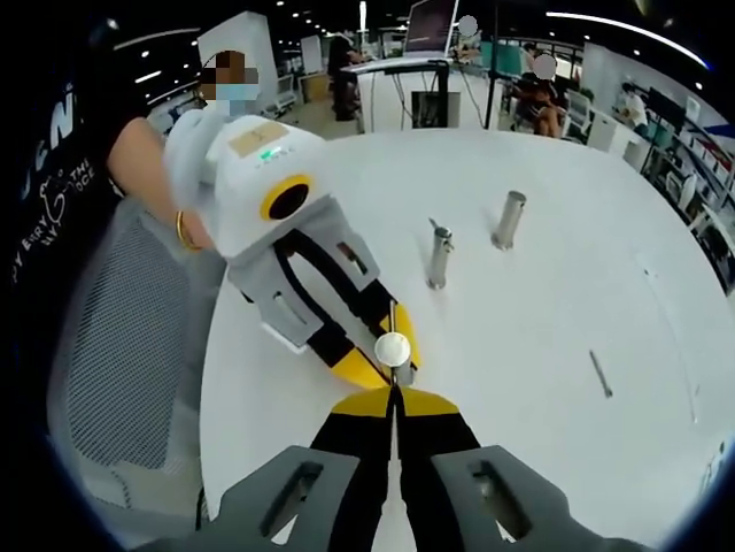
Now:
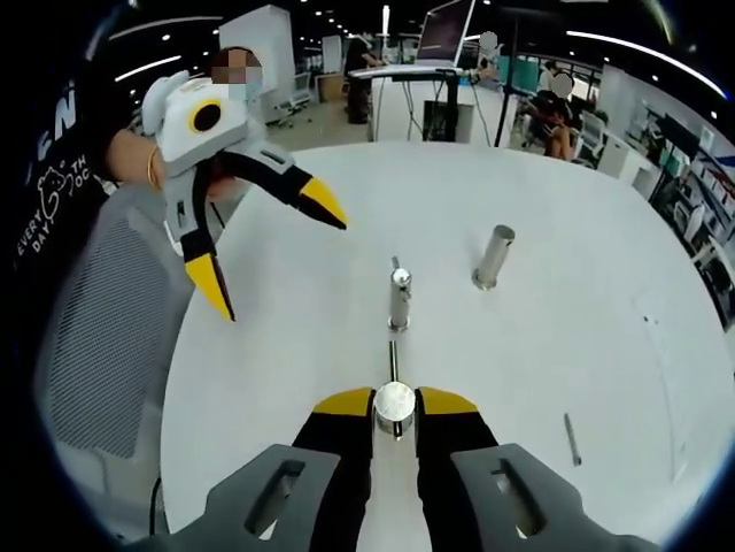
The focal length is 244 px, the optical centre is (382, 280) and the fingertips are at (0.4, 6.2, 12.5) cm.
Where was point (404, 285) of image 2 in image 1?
[447, 239]
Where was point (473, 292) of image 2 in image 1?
[494, 252]
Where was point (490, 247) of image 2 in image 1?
[505, 210]
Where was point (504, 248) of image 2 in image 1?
[518, 211]
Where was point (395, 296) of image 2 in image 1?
[436, 252]
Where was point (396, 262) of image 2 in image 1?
[433, 224]
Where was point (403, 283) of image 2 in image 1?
[446, 237]
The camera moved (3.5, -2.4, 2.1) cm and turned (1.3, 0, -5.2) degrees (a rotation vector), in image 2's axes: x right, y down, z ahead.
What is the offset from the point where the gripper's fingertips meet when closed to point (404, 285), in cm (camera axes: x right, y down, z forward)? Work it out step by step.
Same point in image 1: (447, 239)
Lens distortion: small
With the camera's turn undone = (447, 239) rotated by (-1.3, 0, 5.2) degrees = (450, 251)
Shift in x = 450 - 404 = 46 px
Pixels from centre = 450 - 382 = 68 px
Depth = (focal length · move right - pixels from centre · move ahead) / shift = (244 · 3.5 - 68 · 2.1) / 46 = (854 - 142.8) / 46 = 711.2 / 46 = 15.5 cm
Right of the camera = (x - centre x) · depth / focal length = (404 - 382) · 15.5 / 244 = 1.4 cm
Down from the camera = (y - centre y) · depth / focal length = (285 - 280) · 15.5 / 244 = 0.3 cm
Offset = (right, down, depth) - fingertips = (1.4, 0.3, 15.5) - (0.4, 6.2, 12.5) = (1.0, -5.9, 3.0) cm
Is that point where the fingertips would close? no
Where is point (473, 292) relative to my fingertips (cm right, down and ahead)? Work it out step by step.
Same point in image 1: (494, 252)
Lens distortion: too large to triangulate
Depth ≈ 22.2 cm
Right of the camera ≈ 8.7 cm
Down from the camera ≈ 1.1 cm
Offset = (right, down, depth) - fingertips = (8.7, 1.1, 22.2) - (0.4, 6.2, 12.5) = (8.3, -5.1, 9.7) cm
Is that point where the fingertips would close? no
